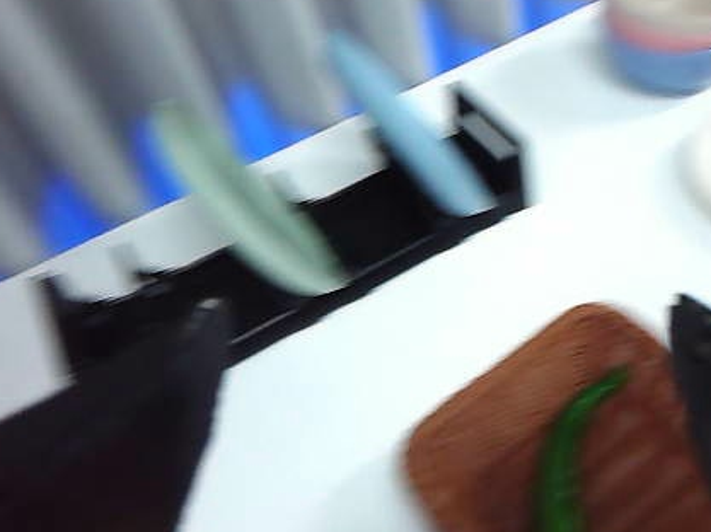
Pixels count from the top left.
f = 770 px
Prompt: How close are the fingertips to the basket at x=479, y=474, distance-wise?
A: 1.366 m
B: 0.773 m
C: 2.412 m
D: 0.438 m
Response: D

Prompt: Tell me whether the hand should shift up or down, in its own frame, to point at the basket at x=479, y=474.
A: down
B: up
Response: A

